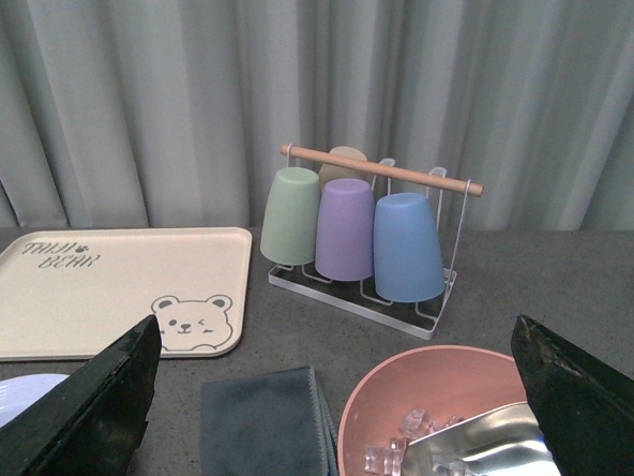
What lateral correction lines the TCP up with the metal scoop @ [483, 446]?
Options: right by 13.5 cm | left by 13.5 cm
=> right by 13.5 cm
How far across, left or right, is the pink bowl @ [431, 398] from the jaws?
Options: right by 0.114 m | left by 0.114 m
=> right by 0.114 m
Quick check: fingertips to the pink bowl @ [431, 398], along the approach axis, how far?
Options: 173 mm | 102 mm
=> 173 mm
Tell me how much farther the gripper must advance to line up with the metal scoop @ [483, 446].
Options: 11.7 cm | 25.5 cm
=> 11.7 cm
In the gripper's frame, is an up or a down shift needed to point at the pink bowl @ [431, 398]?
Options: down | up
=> down
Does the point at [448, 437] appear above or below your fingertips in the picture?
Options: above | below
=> below
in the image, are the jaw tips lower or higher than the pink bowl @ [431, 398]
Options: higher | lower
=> higher
